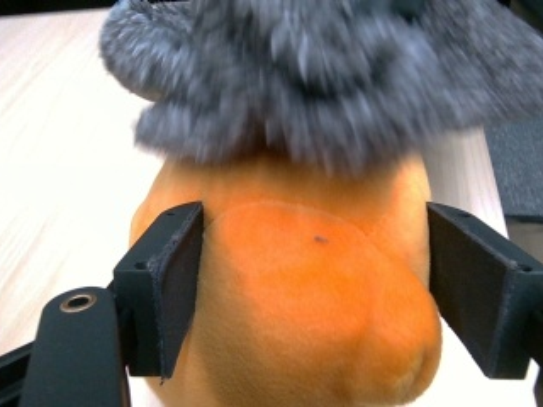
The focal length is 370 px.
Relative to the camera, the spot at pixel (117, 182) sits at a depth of 26.8 centimetres.
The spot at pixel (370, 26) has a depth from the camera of 7.6 centimetres.
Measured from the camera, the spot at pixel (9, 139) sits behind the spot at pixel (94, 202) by 6.3 centimetres.
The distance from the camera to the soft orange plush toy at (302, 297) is 7.7 centimetres.
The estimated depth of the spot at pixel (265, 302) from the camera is 7.8 centimetres.
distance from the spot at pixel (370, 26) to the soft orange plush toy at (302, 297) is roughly 5.8 centimetres
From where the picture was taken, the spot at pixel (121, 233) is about 23.9 centimetres away.
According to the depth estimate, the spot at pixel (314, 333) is 7.4 centimetres from the camera.
